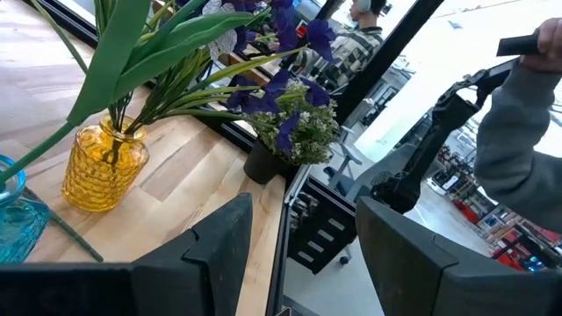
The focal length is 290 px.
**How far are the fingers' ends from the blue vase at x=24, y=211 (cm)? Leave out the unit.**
18.4

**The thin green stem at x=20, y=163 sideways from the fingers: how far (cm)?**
15.3 to the left

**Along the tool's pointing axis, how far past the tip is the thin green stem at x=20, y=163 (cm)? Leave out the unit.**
4.6

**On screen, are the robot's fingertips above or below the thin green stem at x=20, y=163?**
below

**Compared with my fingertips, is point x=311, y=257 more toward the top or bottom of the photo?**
bottom

